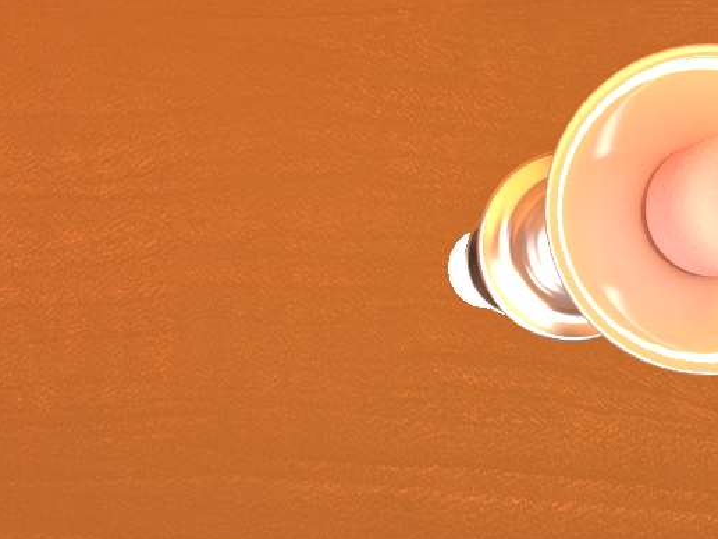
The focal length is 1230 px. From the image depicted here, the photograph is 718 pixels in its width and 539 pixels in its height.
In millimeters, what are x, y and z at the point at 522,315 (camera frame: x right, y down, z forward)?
(37, 10, 276)

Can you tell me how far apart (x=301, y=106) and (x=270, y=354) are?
57 millimetres

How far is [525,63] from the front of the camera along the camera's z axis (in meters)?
0.28

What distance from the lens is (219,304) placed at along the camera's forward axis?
28 centimetres

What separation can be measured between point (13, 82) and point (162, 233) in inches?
1.9

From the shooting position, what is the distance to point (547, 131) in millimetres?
281

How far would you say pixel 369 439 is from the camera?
0.92 feet

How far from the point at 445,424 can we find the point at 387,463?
0.05 ft

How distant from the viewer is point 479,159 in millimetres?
282

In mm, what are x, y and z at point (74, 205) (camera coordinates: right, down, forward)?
(-65, -15, 285)

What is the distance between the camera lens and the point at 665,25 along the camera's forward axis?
11.0 inches

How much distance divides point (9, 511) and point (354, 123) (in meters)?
0.12

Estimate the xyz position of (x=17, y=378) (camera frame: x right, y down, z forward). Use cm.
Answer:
(-8, 2, 29)

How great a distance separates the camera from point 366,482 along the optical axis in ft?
0.92

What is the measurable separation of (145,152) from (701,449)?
144 millimetres

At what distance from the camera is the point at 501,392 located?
0.28 metres

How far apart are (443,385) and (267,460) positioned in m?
0.04

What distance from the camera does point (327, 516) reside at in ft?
0.92
